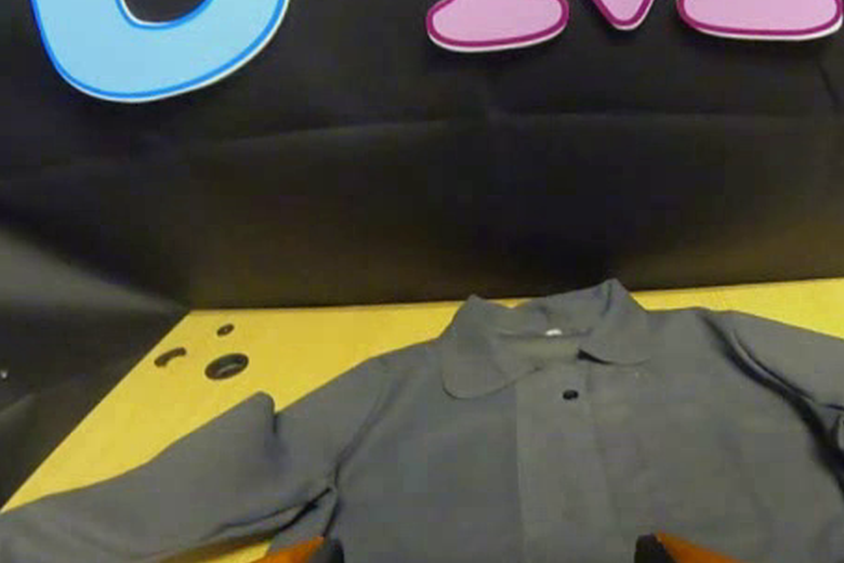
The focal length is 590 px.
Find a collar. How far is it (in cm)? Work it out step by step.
Position in the image: (599, 309)
Endpoints: (440, 354), (643, 310)
Span in pixels = √((643 - 440)² + (354 - 310)²) = 208 px
Real span ≈ 22.0 cm
Depth = focal length × real span / span in pixels = 590 × 22.0 / 208 = 62.4 cm
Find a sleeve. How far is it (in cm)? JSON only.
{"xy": [227, 485], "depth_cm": 42.2}
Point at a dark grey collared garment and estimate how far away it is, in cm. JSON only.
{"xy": [590, 420], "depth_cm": 48.8}
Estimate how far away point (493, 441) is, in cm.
48.1
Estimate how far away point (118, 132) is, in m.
0.545
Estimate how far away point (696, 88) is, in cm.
47.7
